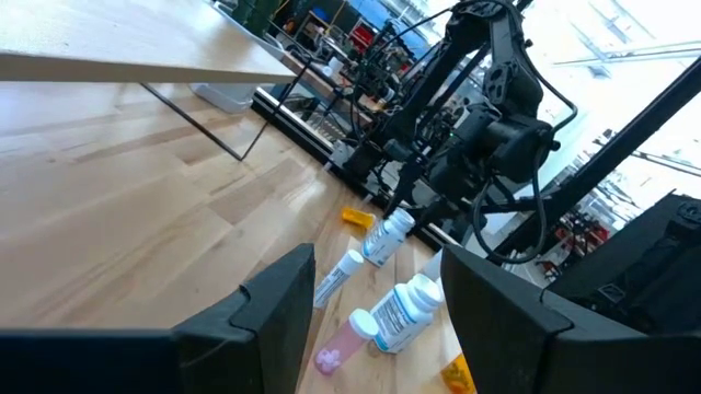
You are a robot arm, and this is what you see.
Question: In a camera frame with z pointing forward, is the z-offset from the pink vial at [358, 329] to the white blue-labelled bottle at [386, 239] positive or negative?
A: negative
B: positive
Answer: B

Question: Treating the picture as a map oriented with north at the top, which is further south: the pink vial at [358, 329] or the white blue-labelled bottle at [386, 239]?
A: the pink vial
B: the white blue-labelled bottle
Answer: A

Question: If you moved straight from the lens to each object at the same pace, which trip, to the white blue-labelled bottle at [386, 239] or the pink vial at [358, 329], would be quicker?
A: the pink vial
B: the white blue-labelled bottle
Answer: A

